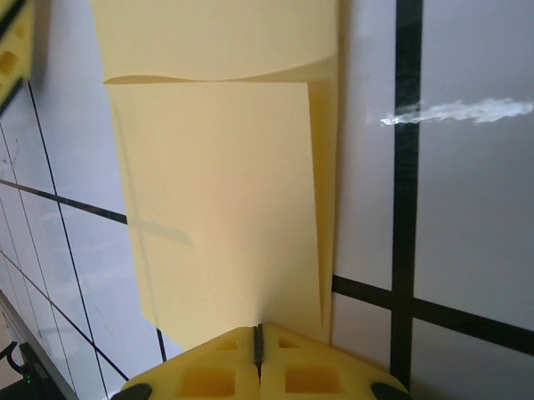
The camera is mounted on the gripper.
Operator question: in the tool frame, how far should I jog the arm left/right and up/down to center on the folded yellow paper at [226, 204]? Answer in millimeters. 9 left, then 35 up
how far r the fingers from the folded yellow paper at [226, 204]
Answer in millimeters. 39
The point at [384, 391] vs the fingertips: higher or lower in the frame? lower
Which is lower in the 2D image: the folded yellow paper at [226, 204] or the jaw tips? the jaw tips
